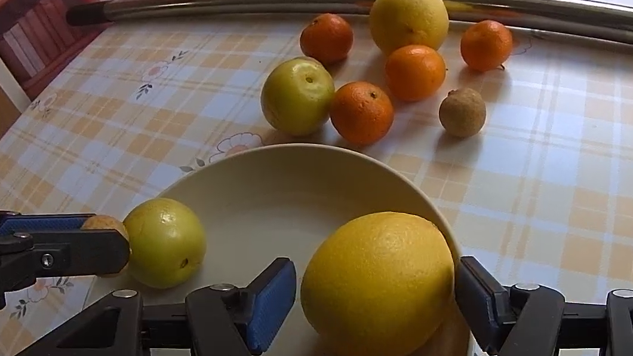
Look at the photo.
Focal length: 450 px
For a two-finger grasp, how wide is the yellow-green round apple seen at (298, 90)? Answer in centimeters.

The yellow-green round apple seen at (298, 90): about 4.2 centimeters.

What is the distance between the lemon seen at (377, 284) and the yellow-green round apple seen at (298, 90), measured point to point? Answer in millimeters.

154 millimeters

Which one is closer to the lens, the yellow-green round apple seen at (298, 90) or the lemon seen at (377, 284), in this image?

It's the lemon.

